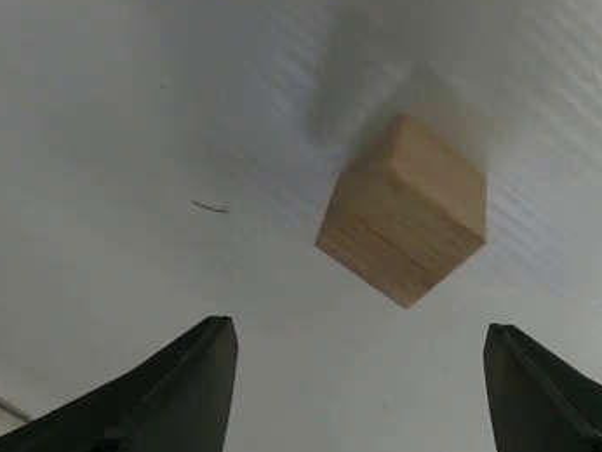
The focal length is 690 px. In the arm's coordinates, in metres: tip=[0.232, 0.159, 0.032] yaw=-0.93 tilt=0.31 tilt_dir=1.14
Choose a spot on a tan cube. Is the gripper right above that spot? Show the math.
Tan cube: pixel (408, 209)
Where the gripper would land: (367, 280)
Gap right in the picture ~ 0.009 m
Gap up in the picture ~ 0.021 m
Picture right, in the arm's axes = (cos(yaw), sin(yaw)) = (cos(-0.93), sin(-0.93)) = (0.598, -0.802)
Picture up, in the arm's axes = (-sin(yaw), cos(yaw)) = (0.802, 0.598)
Move = gap right * picture right + gap up * picture up = 0.009 * (0.598, -0.802) + 0.021 * (0.802, 0.598) = (0.022, 0.005) m
Target = tip + move = (0.232, 0.159) + (0.022, 0.005) = (0.254, 0.164) m
Distance to move = sqrt(0.022**2 + 0.005**2) = 0.023 m
Lined up (within 0.02 m)? 0.023 >= 0.02, so no
